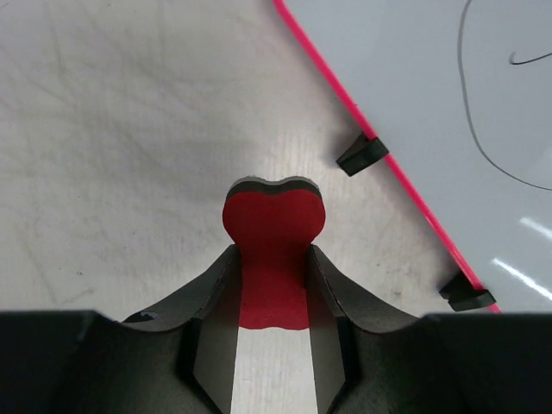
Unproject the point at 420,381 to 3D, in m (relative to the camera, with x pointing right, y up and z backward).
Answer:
(0.013, -0.015, -0.031)

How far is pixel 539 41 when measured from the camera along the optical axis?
0.538 feet

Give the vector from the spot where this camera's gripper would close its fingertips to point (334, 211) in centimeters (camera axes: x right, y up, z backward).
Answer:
(4.3, 1.8, -10.2)

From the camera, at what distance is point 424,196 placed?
0.738 ft

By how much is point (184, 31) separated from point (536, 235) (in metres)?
0.257

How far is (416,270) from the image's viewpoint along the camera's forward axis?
275 millimetres

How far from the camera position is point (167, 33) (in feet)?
0.673

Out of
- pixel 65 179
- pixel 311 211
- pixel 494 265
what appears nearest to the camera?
pixel 311 211

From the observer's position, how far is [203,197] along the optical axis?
0.232 metres

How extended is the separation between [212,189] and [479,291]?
21.1cm

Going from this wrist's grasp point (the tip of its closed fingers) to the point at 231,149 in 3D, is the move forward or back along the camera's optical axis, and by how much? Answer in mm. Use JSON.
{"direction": "forward", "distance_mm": 78}

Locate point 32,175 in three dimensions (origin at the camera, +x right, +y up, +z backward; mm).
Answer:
(-154, 23, -209)

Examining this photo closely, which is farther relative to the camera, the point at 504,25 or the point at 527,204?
the point at 527,204

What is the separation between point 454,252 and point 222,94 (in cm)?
19.7

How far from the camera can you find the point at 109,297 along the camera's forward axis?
235mm

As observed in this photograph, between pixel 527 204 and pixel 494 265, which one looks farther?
pixel 494 265

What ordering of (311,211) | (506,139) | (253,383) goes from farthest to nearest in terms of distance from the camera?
(253,383), (506,139), (311,211)

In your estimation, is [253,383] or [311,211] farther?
[253,383]

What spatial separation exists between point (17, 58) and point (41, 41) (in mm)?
17

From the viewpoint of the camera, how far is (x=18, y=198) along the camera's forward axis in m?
0.211

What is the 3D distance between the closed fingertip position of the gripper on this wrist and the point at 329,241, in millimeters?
114

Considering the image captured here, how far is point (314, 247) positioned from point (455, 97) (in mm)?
128

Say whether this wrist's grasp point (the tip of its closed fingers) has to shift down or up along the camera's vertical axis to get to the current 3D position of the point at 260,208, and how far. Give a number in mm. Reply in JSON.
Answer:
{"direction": "up", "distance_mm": 19}

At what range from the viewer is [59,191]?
214 mm

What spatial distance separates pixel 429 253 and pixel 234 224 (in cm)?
20.2

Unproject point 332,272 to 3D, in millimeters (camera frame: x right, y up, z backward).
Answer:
(17, -19, -108)

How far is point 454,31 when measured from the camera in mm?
172
